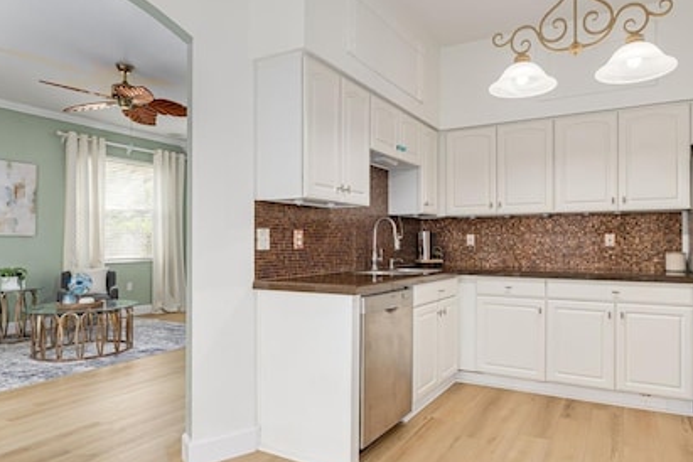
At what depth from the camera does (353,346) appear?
2331 mm

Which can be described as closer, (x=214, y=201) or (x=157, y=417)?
(x=214, y=201)

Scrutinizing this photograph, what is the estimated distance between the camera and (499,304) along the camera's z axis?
138 inches

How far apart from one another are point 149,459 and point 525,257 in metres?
3.21

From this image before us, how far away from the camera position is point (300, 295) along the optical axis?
8.32 ft

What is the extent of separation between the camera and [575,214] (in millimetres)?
3787

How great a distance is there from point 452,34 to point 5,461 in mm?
4229

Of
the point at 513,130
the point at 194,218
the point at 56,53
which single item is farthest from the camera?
the point at 56,53

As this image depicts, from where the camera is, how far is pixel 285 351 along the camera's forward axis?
8.48 feet

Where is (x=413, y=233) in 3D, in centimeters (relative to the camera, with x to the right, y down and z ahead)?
(69, 3, 449)

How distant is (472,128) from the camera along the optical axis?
13.3ft

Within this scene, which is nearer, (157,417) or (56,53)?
(157,417)

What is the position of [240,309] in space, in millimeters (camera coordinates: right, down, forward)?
(-584, 448, 2665)

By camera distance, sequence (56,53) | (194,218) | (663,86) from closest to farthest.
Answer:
(194,218)
(663,86)
(56,53)

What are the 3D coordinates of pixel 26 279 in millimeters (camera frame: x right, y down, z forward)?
(-3987, 618, 6250)

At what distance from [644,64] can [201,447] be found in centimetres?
291

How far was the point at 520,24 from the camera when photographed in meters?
3.63

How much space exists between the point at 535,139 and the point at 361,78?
5.53 feet

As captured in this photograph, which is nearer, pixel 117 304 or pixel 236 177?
pixel 236 177

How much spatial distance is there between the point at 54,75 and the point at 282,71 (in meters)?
3.91

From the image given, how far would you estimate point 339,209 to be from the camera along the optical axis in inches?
139

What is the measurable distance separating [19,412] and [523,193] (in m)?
4.11

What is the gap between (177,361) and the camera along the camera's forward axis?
467 centimetres
